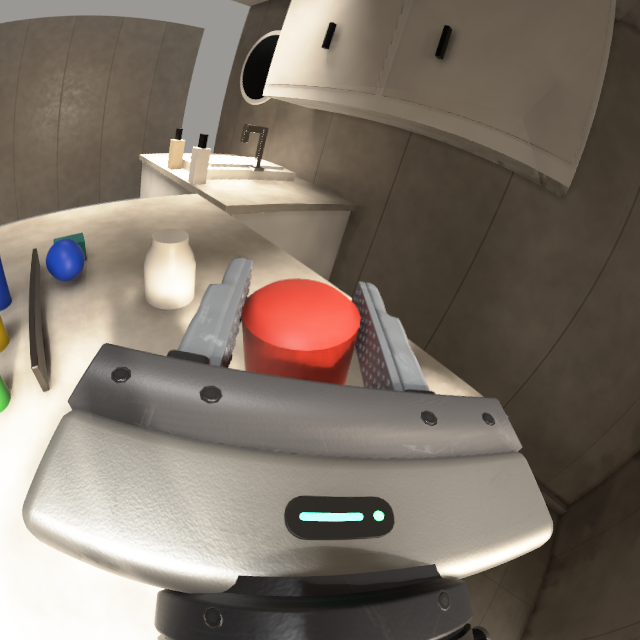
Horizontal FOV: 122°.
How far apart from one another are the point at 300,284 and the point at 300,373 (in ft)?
0.143

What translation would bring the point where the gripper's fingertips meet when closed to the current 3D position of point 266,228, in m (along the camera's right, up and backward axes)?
(-0.243, 0.414, -1.200)

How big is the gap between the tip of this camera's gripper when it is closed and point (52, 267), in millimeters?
595

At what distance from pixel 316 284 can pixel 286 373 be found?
0.046 metres

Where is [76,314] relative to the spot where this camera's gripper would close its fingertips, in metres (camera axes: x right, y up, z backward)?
(-0.428, -0.007, -0.262)

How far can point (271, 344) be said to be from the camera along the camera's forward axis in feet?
0.361

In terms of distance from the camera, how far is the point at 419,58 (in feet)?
2.739

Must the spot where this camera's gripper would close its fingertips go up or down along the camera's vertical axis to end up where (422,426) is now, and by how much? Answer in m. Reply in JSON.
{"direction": "down", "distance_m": 0.042}

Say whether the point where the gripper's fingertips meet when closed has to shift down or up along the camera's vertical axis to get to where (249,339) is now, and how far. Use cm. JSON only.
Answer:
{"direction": "down", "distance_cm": 2.5}

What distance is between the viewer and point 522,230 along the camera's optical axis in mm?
1158

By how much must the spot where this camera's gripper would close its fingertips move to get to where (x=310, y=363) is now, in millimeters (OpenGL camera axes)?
(5, -33, 38)

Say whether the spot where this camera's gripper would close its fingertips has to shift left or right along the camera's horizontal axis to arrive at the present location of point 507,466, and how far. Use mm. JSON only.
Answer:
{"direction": "right", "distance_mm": 54}

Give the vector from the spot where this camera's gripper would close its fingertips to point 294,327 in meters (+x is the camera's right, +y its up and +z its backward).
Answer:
(-0.001, -0.020, 0.040)

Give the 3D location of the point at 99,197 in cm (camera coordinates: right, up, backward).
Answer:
(-294.9, 163.8, -300.9)

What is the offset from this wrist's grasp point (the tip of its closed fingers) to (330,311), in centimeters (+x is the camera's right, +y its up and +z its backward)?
(1.3, -1.3, 2.9)

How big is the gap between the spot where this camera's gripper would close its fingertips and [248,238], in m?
0.749

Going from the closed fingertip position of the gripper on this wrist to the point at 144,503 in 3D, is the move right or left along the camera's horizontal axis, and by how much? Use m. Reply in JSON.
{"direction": "left", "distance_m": 0.018}

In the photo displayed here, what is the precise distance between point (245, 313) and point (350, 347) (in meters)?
0.046

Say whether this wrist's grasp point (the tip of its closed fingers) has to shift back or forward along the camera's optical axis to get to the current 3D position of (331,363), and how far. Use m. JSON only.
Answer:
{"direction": "back", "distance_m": 0.033}

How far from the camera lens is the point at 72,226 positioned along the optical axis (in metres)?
0.652
